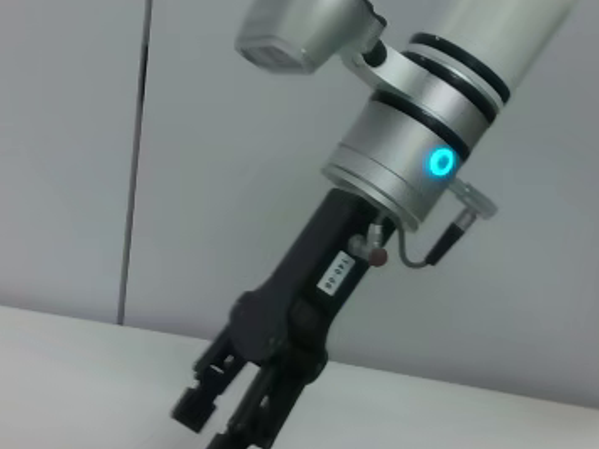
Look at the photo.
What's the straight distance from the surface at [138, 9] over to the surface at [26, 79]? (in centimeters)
It's about 10.4 cm.
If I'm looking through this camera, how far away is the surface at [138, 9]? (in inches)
Maybe 29.5 in.
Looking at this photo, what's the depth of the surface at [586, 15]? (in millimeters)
It's roughly 735 mm from the lens.
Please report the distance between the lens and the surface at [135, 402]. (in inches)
Somewhere near 26.7 in.
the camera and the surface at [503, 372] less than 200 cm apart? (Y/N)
Y.
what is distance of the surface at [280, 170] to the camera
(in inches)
Close to 30.6 in.
